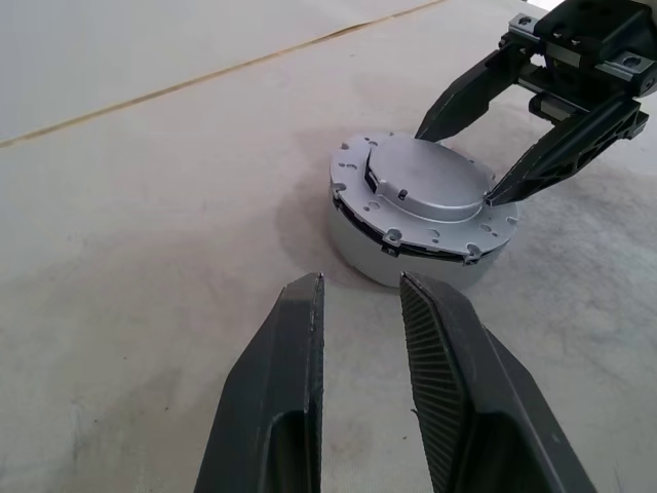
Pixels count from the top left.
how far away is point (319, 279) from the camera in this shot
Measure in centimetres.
about 9.3 cm

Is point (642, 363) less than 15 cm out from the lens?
no

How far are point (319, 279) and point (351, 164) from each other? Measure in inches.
about 4.9 in

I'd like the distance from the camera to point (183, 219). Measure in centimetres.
about 21.8 cm

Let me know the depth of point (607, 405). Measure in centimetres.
about 18.9 cm

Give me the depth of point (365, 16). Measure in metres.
about 0.424 m

